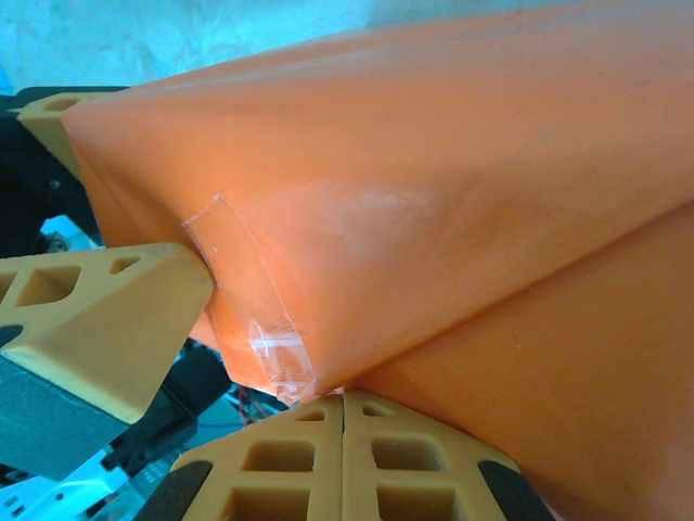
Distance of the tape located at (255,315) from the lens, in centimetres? 9.4
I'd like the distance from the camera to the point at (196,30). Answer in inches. 11.2
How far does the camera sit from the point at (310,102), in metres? 0.078
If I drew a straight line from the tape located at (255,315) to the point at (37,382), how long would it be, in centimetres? 4.3
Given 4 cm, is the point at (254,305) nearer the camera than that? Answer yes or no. no
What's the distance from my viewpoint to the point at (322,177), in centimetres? 7.4
